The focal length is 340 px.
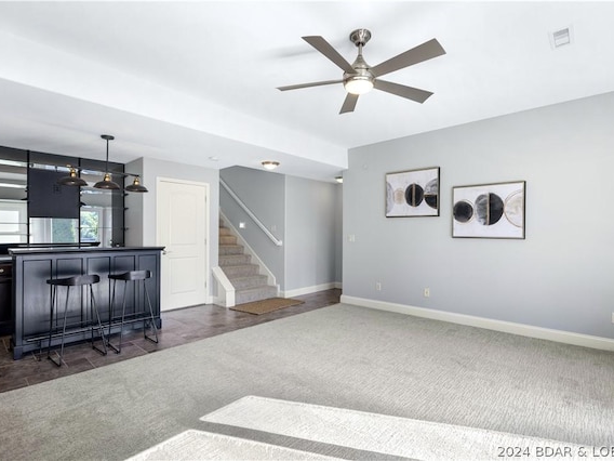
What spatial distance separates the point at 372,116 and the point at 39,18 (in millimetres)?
3266

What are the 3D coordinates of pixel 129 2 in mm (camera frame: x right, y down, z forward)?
(-1149, -1474, 2209)

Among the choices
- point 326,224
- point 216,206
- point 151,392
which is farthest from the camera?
point 326,224

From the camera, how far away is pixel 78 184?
164 inches

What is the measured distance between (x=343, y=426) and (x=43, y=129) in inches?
178

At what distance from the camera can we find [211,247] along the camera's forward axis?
614 centimetres

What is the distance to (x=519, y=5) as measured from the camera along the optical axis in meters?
2.18

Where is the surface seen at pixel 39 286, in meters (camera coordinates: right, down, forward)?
(-2.85, 0.59, 3.67)

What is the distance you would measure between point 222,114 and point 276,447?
3428mm

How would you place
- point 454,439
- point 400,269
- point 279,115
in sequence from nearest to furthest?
point 454,439, point 279,115, point 400,269

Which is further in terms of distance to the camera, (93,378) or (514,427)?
(93,378)

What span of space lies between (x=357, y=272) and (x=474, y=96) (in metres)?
3.21

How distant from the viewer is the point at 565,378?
2.88m

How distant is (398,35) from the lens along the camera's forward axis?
251 centimetres

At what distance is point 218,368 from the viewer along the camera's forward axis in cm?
315

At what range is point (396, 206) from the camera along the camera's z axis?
17.2 feet

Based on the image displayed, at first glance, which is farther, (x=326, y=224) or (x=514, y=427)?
(x=326, y=224)

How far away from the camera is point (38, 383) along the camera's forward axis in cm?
288

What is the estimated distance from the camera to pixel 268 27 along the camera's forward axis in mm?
2443

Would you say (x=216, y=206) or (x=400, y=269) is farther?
(x=216, y=206)

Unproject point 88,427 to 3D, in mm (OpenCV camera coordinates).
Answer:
(-1411, 1275, 2212)

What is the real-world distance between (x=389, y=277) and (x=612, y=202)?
2.86 metres

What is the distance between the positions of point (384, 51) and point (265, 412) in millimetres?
2914
